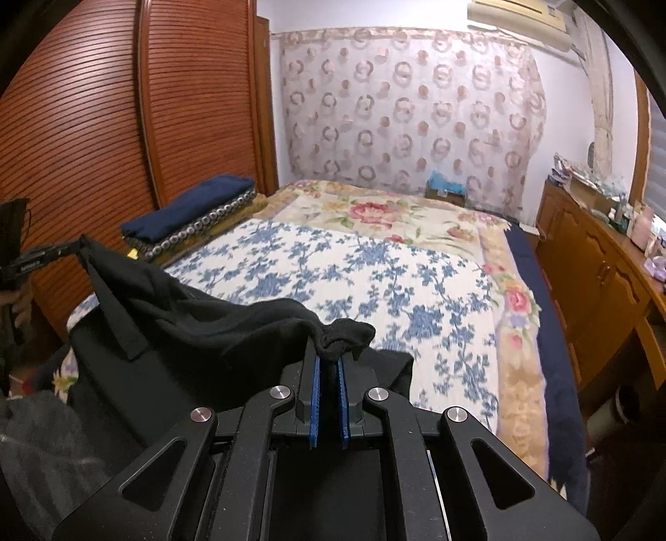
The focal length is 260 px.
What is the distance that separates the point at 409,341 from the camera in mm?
283

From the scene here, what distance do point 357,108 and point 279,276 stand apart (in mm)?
1986

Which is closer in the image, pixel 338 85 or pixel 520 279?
pixel 520 279

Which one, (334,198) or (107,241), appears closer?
(107,241)

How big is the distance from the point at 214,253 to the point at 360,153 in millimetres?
1910

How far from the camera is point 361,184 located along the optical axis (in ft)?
7.092

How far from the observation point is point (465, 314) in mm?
310

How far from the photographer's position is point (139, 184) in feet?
2.539

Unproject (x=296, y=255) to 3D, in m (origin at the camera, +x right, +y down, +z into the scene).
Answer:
(-0.050, -0.036, 0.441)

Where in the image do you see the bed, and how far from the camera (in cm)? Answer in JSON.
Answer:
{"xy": [375, 266], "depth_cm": 40.6}

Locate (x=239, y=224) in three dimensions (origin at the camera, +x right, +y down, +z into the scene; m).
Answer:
(-0.200, -0.119, 0.559)

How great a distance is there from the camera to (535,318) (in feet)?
2.022

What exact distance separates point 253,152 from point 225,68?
536 millimetres

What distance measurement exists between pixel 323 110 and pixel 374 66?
60.2 cm

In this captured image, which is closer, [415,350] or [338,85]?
[415,350]

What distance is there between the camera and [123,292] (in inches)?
8.39

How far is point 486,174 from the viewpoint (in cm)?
162.8

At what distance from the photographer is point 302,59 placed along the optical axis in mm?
1645
